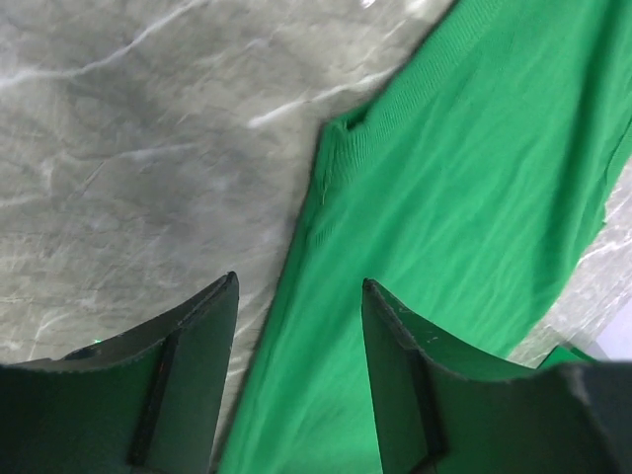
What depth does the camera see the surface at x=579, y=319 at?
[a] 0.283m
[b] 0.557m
b
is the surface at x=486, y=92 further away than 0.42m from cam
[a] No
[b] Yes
a
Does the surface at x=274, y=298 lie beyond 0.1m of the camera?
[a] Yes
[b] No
a
